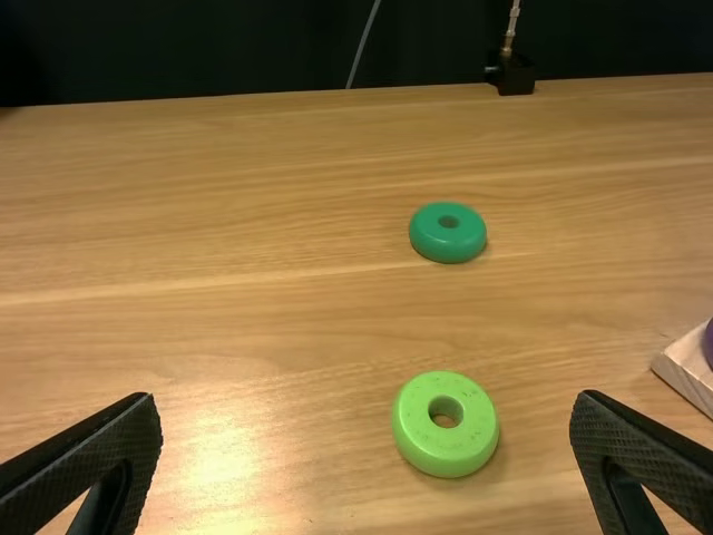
Quick one: pixel (29, 168) or pixel (227, 122), which is farther out from the camera?
pixel (227, 122)
the depth at pixel (88, 387), in mm?
243 millimetres
For pixel (118, 64) and pixel (176, 222), which is farther from the camera?
pixel (118, 64)
What's the depth of pixel (594, 173) in this frame, in mm?
415 millimetres
Give me the range from the camera to pixel (632, 430). Measure in mm.
67 millimetres
What is the distance between pixel (632, 430) and pixel (594, 173), measured point to point, in mm?
409 millimetres
